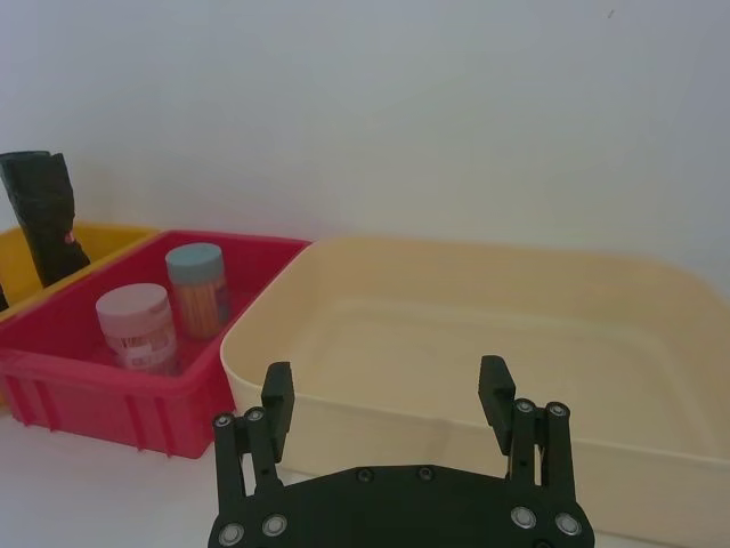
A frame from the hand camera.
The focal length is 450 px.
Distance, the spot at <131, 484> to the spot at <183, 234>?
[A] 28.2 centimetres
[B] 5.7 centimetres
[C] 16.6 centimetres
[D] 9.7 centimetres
A
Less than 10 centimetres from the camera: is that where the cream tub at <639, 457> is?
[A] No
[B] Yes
A
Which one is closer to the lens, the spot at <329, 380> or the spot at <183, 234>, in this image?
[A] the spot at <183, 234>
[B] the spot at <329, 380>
B
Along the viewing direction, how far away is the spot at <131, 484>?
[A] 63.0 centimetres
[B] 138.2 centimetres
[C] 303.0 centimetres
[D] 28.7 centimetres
D
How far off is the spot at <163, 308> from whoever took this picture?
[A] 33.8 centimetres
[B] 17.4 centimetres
A
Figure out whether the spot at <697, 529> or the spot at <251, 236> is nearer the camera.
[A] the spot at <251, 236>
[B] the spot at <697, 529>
B
